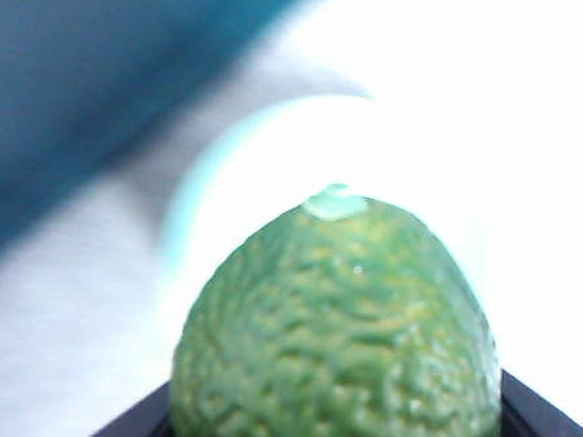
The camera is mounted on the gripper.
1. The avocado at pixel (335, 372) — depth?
73 mm
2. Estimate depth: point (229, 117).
267 mm
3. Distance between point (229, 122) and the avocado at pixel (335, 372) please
206 mm
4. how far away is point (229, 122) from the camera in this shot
267 mm
